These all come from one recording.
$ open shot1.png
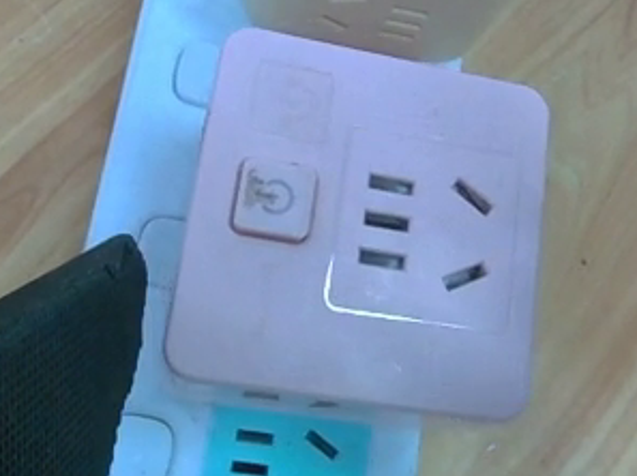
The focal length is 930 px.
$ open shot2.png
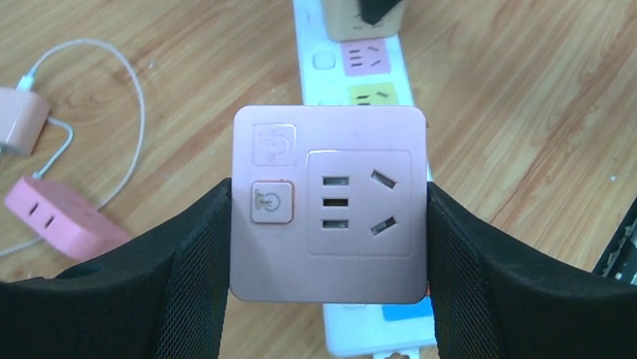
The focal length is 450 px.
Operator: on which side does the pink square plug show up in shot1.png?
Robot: right
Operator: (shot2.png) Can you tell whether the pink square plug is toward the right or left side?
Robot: left
